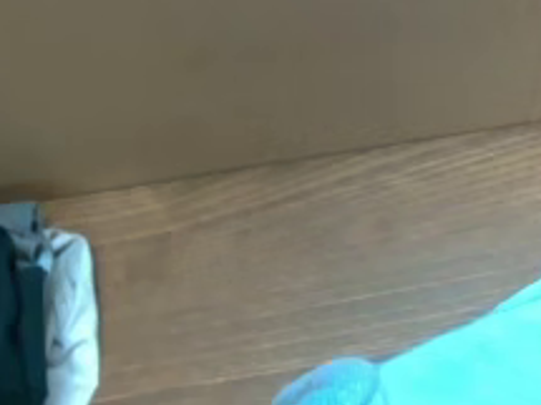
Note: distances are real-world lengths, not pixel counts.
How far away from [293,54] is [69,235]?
0.735ft

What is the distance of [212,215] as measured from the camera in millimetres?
629

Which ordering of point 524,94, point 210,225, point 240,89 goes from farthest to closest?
point 210,225 > point 524,94 > point 240,89

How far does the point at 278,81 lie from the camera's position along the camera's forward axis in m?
0.54

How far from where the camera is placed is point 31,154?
1.918ft

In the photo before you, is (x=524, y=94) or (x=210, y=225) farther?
(x=210, y=225)

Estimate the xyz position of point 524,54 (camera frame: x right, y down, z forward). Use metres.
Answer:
(0.172, -0.100, 0.538)

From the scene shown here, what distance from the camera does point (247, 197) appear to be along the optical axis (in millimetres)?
631

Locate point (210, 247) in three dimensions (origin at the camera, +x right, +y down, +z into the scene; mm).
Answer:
(-44, 33, 616)

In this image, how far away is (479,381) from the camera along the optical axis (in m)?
0.54

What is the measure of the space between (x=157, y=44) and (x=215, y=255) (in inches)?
7.28

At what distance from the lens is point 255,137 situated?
597 mm

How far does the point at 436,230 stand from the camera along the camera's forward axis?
0.59 metres

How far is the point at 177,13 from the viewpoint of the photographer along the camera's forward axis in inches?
18.22

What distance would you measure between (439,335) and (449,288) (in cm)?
3.6

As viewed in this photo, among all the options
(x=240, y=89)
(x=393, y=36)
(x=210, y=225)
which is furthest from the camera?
(x=210, y=225)

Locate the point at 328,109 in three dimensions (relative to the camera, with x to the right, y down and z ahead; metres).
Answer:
(0.042, -0.066, 0.574)

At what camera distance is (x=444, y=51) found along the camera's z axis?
52.4 centimetres

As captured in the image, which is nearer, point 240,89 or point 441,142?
point 240,89

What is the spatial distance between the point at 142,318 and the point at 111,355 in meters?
0.03

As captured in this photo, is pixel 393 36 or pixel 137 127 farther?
pixel 137 127

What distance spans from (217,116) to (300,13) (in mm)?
118

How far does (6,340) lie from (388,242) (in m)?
0.27
